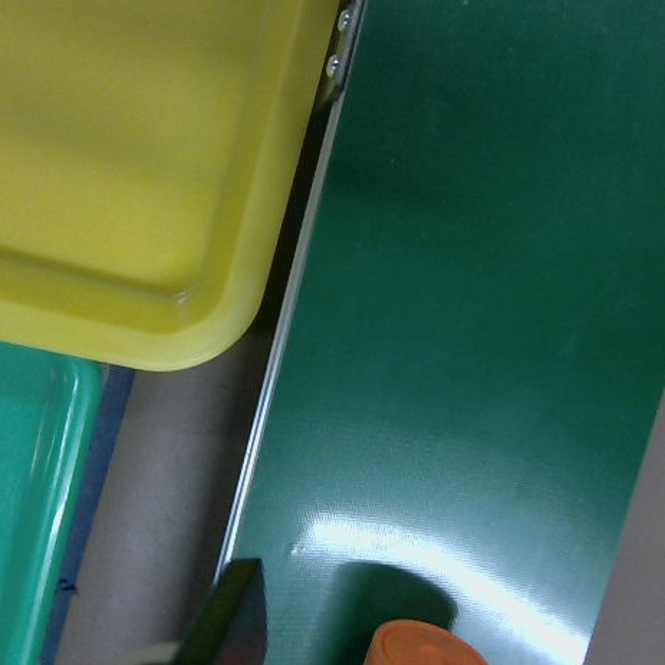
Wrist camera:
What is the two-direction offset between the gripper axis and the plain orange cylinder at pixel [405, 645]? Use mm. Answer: Left 15 mm / down 60 mm.
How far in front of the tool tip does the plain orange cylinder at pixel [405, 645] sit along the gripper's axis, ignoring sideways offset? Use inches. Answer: About 2.8 in.
